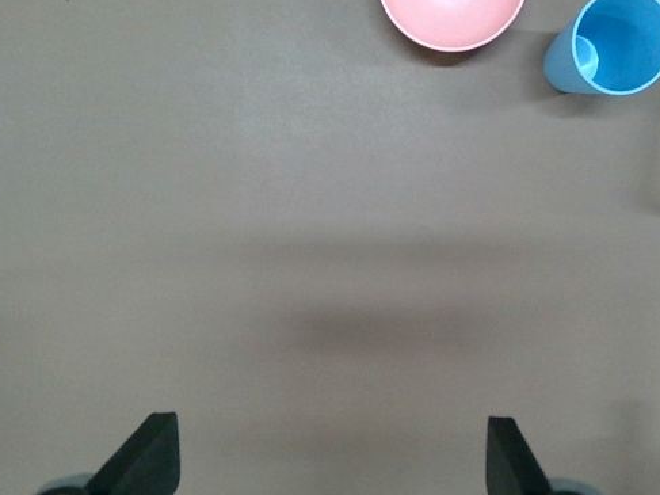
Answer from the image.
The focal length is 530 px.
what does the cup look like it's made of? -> probably plastic
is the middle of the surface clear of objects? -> yes, it's clear
Has the blue cup at (618, 42) got more than 300 millimeters of space between it and the camera? Reply YES or NO. -> YES
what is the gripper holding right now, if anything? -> the gripper isn't holding anything.
